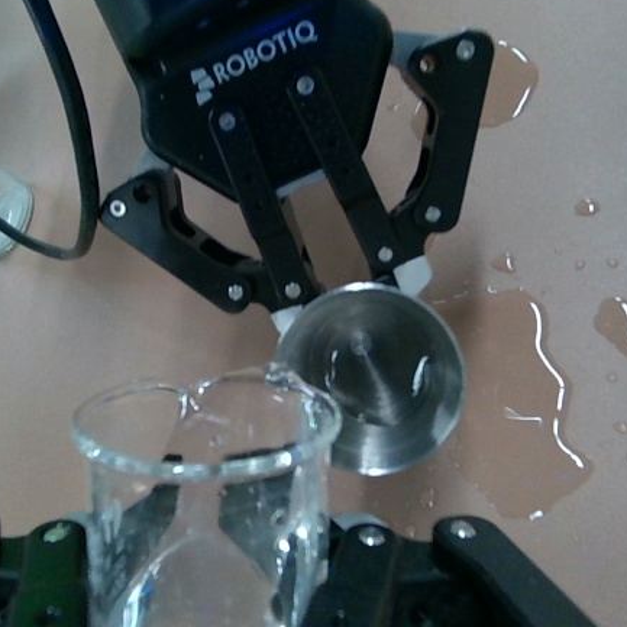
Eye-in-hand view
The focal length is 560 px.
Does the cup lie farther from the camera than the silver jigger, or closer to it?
closer

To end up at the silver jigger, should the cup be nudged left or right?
right

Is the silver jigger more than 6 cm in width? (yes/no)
no

